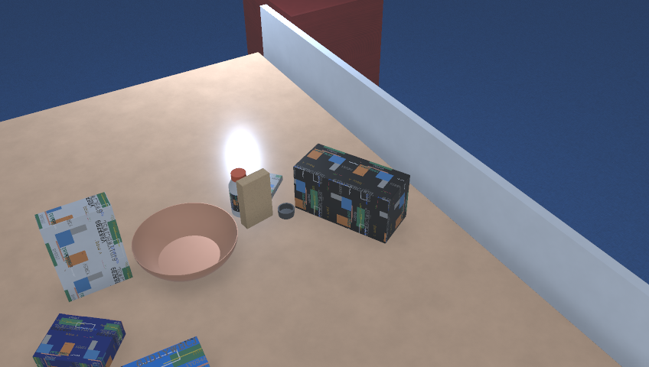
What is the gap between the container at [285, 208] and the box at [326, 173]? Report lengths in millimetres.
9
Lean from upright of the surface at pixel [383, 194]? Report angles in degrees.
89
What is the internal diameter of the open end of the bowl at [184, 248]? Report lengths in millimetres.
188
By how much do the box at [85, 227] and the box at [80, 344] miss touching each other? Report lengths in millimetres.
53
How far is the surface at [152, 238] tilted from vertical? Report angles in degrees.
42
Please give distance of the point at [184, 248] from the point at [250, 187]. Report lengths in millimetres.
172
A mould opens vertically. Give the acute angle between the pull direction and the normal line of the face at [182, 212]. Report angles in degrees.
65
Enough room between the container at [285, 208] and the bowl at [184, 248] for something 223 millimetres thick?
Nope.
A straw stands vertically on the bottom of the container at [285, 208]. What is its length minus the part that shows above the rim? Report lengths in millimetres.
13
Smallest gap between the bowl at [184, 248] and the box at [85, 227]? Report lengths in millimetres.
11
